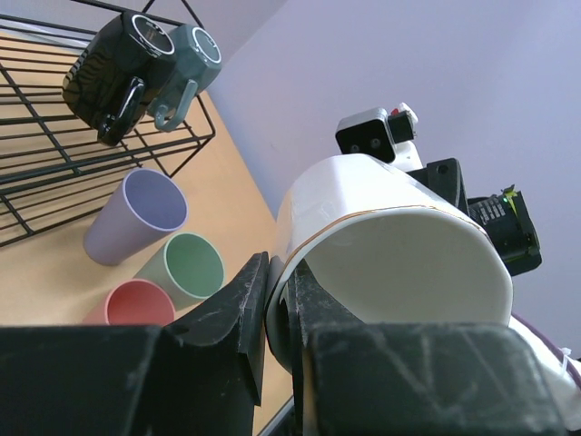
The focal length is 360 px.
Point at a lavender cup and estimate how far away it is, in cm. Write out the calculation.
Position in the image: (146, 208)
Opposite edges: (84, 241), (177, 187)
Span in the image = √((177 - 84)² + (241 - 187)²) = 108 px
True span ≈ 13.8 cm
Depth = focal length · true span / span in the image = 360 · 13.8 / 108 = 46.0 cm
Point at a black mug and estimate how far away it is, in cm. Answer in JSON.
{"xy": [125, 65], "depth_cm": 34.1}
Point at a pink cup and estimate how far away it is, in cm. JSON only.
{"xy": [138, 302], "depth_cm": 39.6}
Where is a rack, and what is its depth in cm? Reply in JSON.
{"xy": [59, 149], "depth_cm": 34.1}
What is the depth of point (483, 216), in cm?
30.6
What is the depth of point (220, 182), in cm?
76.4
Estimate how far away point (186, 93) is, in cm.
43.3
